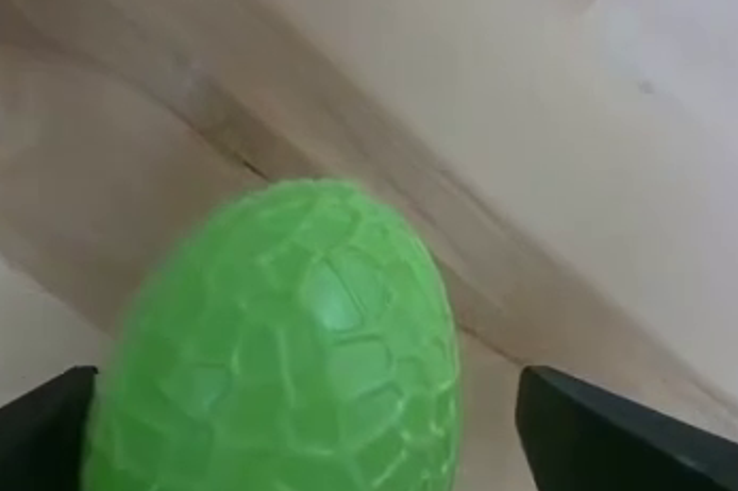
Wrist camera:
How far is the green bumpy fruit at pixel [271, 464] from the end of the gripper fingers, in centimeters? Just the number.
3.3
